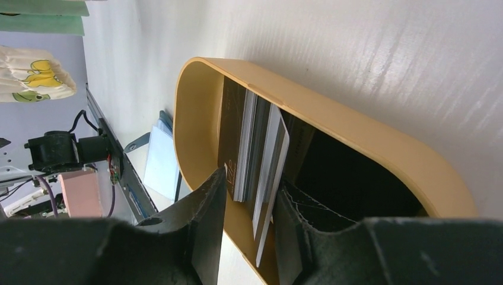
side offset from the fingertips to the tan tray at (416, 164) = Right by 0.054 m
